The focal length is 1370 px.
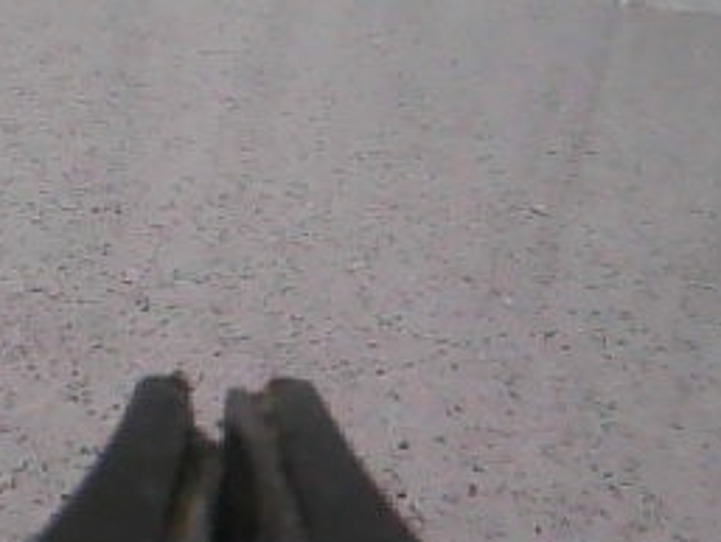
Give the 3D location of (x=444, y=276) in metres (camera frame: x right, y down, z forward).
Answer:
(0.024, 0.001, 0.406)

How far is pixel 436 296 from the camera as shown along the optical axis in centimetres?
39.2

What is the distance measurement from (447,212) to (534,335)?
85 mm

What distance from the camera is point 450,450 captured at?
0.319 m

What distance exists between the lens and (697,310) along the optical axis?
0.408 meters

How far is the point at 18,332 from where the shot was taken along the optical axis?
13.35 inches

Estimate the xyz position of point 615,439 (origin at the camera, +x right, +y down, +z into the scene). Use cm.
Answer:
(6.0, 3.9, 33.5)

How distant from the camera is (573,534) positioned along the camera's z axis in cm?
29.7

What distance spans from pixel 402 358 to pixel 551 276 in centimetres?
7.9

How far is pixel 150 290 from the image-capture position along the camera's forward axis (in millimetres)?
370

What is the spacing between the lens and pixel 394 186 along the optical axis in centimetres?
46.7

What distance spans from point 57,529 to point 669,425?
271mm

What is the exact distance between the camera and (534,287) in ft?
1.334

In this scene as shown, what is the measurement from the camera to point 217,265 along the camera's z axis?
391mm

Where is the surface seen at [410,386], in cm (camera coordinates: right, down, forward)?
(1.2, 2.8, 34.3)

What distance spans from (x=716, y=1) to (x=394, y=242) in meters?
0.432
